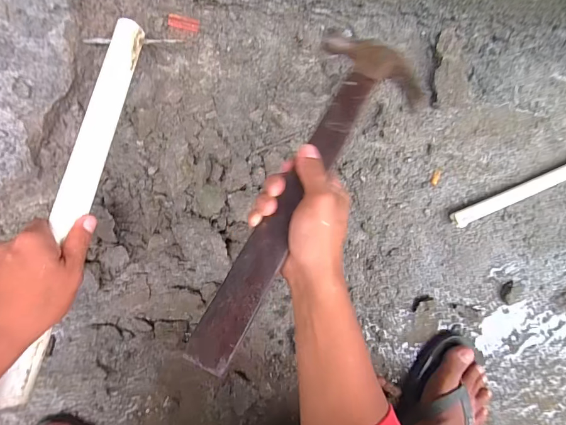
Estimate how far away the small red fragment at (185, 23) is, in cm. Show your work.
Opposite edges: (167, 19), (199, 27)
True size across the view ≈ 4.4 cm
Size in pixels = √((199 - 167)² + (27 - 19)²) = 33 px
Focal length ≈ 350 px
Depth = focal length · true size / size in pixels = 350 · 4.4 / 33 = 46.7 cm
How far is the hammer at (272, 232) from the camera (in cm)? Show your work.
Opposite edges: (400, 53), (184, 355)
True size across the view ≈ 35.0 cm
Size in pixels = √((400 - 184)² + (355 - 53)²) = 371 px
Depth = focal length · true size / size in pixels = 350 · 35.0 / 371 = 33.0 cm
